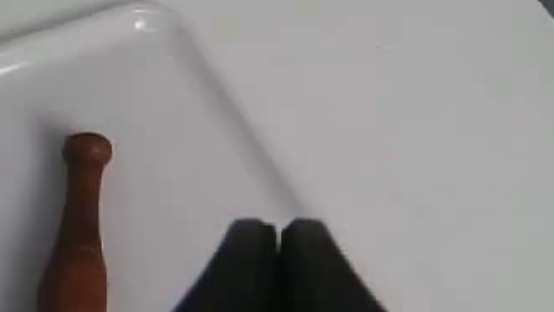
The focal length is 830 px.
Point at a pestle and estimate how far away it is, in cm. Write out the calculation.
Location: (77, 267)
Opposite edges: (43, 276), (107, 283)
Size in pixels = √((107 − 43)² + (283 − 276)²) = 64 px
Physical size ≈ 2.9 cm
Depth = focal length × physical size ÷ size in pixels = 830 × 2.9 ÷ 64 = 37.6 cm
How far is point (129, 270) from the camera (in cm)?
41.4
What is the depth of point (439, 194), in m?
0.499
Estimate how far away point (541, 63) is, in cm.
58.6
